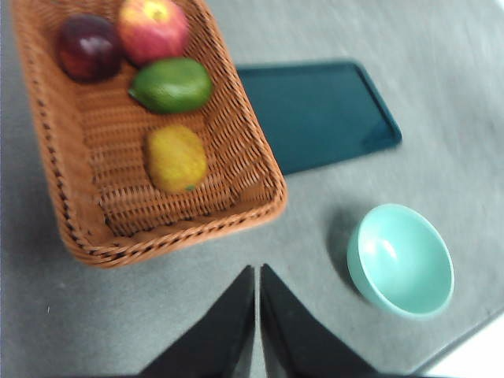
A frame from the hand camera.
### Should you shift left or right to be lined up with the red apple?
left

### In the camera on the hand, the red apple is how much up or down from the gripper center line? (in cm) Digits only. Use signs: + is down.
-9.4

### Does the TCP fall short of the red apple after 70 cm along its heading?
No.

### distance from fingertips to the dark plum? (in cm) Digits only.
31.0

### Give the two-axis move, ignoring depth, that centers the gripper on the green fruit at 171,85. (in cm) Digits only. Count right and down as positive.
-8.7, -4.3

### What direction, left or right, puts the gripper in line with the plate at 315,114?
right

